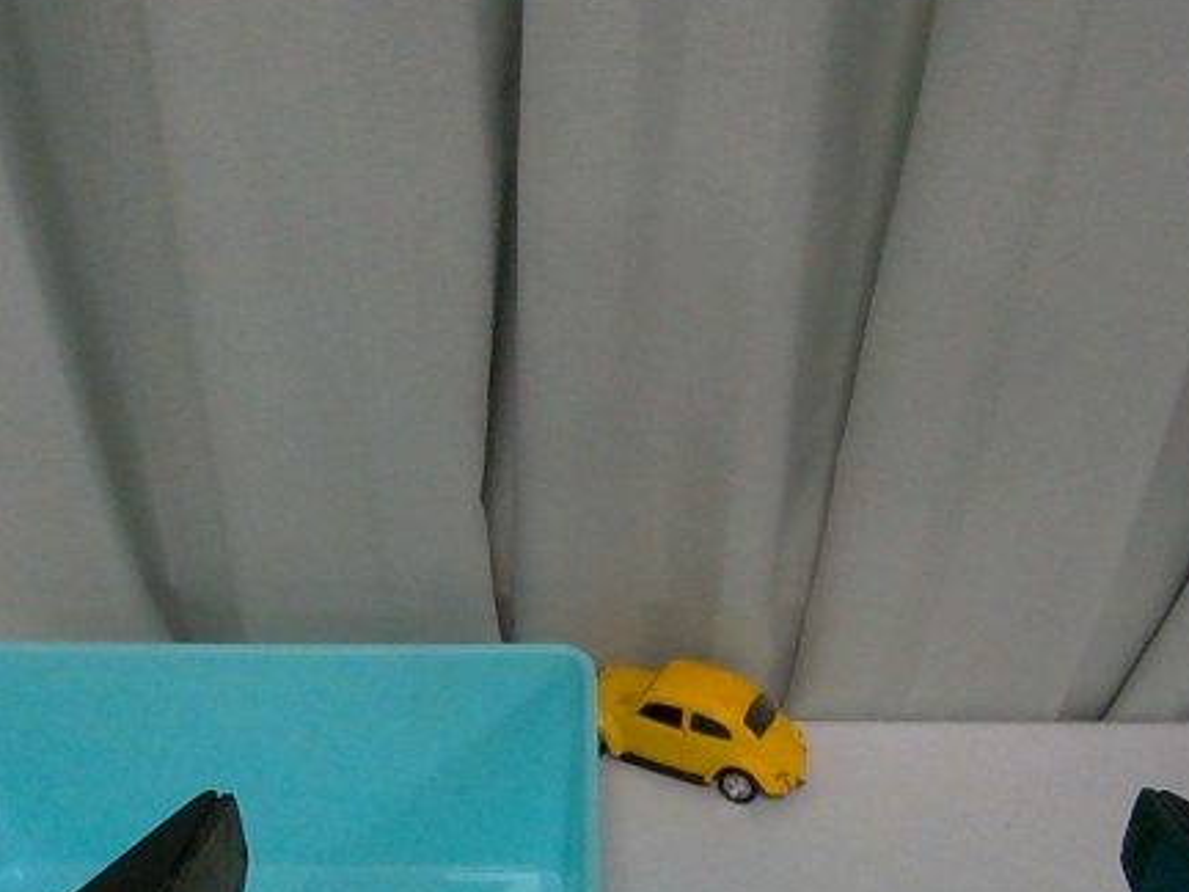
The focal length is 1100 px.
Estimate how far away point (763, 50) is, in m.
0.345
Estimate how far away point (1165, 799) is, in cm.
9.8
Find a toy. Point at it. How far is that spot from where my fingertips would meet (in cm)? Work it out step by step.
Where the fingertips would meet: pixel (665, 800), depth ≈ 10.2 cm
Toy: pixel (689, 719), depth ≈ 45.6 cm
Forward = object depth − fingertip depth = 45.6 − 10.2 = 35.4 cm
Right of the fingertips ≈ 4.1 cm
Down from the fingertips ≈ 4.1 cm
Distance = √(forward² + right² + down²) = √(35.4² + 4.1² + 4.1²) = 35.9 cm
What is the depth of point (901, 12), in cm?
35.5
